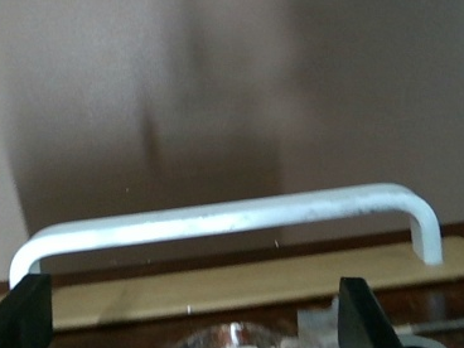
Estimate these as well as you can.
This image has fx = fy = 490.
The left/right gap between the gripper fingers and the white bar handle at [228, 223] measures 1.1 cm right.
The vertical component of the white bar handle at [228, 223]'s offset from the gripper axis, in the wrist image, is 1.5 cm up.
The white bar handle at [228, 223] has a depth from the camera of 18.5 cm.
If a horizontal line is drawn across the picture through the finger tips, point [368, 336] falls below it.
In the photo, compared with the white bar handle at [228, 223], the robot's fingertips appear lower.
